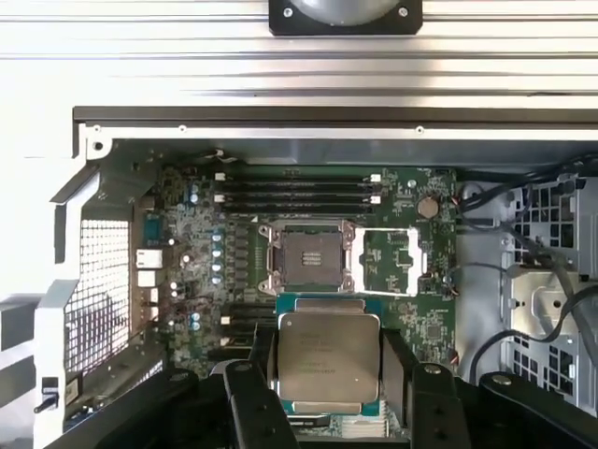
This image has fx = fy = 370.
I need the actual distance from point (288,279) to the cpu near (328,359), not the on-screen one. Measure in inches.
8.1in
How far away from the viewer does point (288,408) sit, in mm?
158mm
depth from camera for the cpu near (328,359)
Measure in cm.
15.7cm
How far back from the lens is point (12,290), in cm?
38.6cm
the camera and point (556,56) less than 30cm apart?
yes
